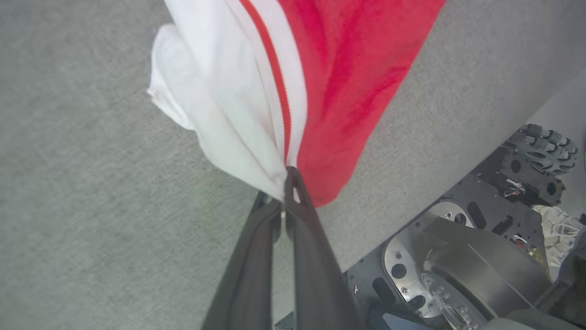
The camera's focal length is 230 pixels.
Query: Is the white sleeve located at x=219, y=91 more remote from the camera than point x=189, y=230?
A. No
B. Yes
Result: A. No
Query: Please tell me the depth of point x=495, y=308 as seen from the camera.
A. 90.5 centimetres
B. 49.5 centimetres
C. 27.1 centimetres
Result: C. 27.1 centimetres
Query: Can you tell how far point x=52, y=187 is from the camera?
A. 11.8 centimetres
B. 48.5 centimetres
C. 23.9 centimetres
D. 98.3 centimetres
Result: A. 11.8 centimetres
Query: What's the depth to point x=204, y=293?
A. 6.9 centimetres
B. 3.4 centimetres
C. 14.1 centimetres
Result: C. 14.1 centimetres
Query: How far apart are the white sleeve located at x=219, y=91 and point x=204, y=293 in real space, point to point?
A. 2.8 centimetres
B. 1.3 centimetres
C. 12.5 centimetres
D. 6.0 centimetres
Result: C. 12.5 centimetres
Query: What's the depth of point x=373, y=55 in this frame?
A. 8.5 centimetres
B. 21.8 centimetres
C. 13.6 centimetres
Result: C. 13.6 centimetres
